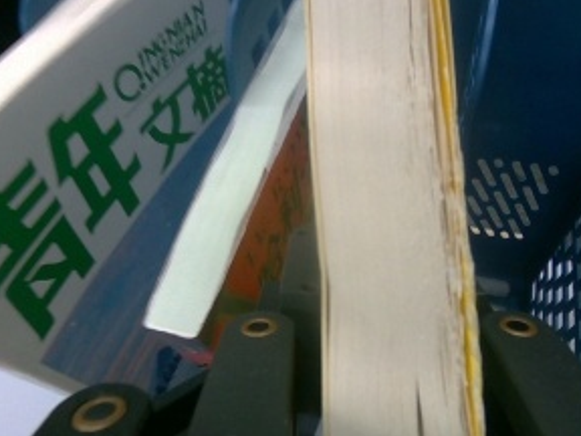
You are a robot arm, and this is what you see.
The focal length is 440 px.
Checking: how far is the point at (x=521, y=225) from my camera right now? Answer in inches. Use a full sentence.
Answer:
The range from the camera to the point at (x=521, y=225) is 12.0in.
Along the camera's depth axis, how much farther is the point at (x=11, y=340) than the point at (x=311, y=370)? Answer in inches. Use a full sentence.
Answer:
The range offset of the point at (x=11, y=340) beyond the point at (x=311, y=370) is 3.4in.
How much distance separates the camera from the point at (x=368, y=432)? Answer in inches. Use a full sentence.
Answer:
The camera sees the point at (x=368, y=432) at a depth of 2.5in.
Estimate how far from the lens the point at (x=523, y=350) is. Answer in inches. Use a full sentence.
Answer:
From the look of it, the point at (x=523, y=350) is 2.5in from the camera.
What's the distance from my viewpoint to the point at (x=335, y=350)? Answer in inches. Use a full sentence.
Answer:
The camera's distance to the point at (x=335, y=350) comes out to 2.7in.
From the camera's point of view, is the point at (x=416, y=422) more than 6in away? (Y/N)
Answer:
N
